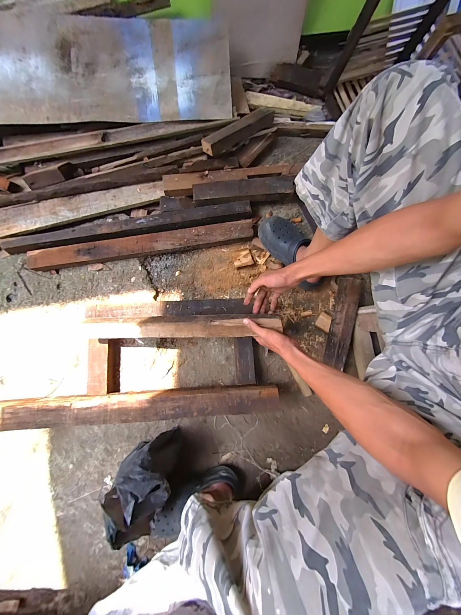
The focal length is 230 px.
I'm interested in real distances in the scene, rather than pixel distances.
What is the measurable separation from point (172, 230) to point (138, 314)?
11.72 inches

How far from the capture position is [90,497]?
687 mm

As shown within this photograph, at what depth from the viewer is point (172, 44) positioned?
663mm

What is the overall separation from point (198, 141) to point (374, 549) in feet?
3.214

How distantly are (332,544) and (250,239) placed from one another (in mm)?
698

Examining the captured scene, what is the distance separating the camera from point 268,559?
0.865 ft

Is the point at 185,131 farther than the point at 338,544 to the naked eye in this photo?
Yes

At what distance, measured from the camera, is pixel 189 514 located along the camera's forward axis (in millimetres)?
417

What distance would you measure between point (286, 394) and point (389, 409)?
449mm

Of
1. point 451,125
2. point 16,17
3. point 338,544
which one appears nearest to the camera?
point 338,544

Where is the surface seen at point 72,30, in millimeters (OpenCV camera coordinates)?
(-478, -840, 634)

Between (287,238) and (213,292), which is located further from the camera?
(213,292)

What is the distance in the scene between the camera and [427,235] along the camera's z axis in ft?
1.006

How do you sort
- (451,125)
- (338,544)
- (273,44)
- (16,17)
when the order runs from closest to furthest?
(338,544)
(451,125)
(16,17)
(273,44)

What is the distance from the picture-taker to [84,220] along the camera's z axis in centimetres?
76.2

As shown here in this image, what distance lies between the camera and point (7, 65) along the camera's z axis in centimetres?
63.3

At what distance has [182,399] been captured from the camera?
0.620 m

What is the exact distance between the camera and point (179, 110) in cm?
72.0

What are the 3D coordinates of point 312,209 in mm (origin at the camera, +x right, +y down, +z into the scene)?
(195, -234, 525)

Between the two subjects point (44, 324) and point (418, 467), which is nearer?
point (418, 467)

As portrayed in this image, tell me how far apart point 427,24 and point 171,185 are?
1025 millimetres

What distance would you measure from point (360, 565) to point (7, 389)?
94.9 cm

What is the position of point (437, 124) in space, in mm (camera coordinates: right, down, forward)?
(277, -245, 286)
